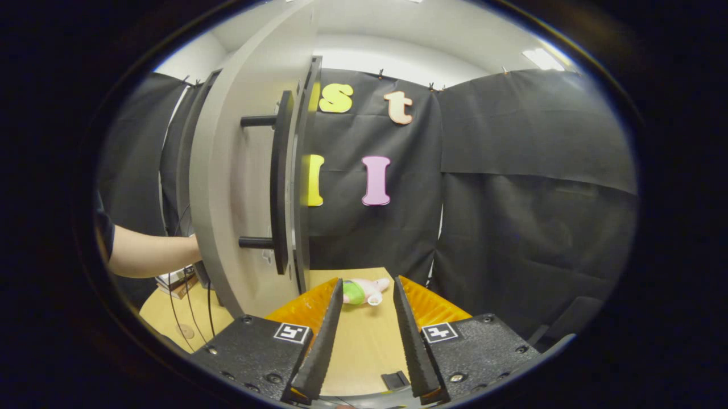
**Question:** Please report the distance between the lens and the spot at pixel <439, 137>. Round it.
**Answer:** About 1.04 m from the camera.

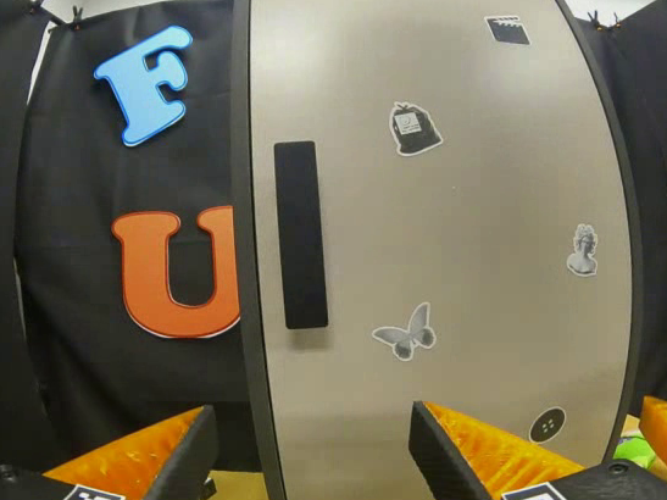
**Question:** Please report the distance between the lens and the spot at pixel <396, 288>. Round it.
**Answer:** About 0.30 m from the camera.

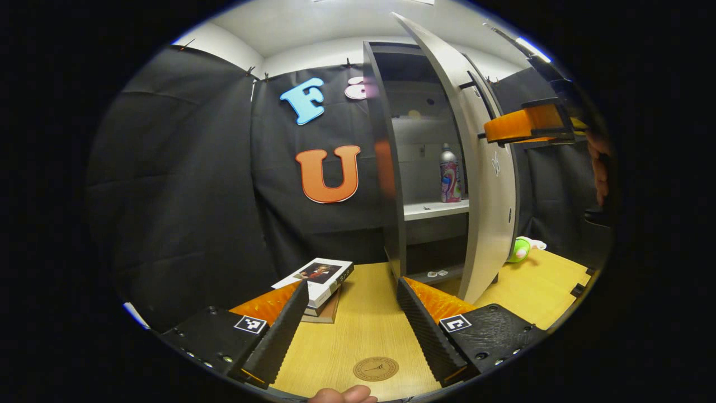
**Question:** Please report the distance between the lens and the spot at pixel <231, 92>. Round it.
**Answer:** About 0.59 m from the camera.

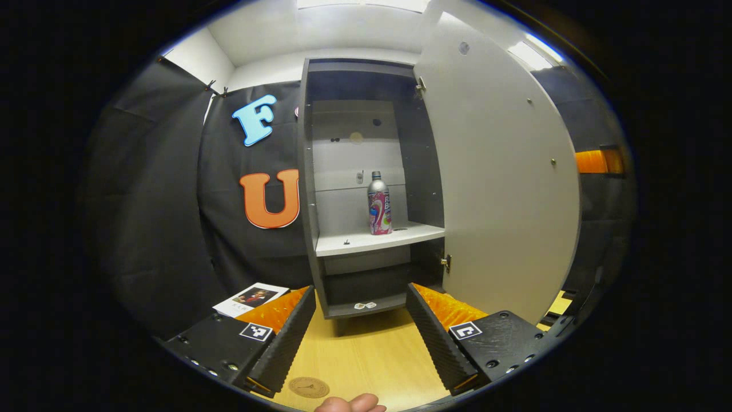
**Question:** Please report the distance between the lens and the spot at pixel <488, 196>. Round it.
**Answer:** About 0.32 m from the camera.

